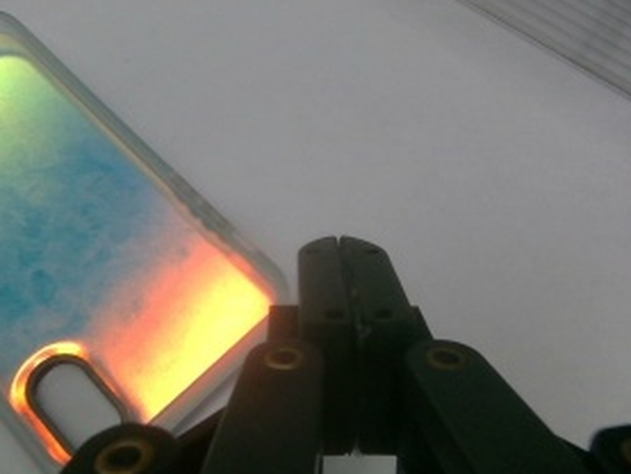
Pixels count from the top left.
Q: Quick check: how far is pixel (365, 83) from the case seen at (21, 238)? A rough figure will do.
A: It comes to 0.13 m.
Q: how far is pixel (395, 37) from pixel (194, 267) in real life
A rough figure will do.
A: approx 0.13 m
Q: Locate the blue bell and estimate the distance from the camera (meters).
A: I don't see a blue bell.
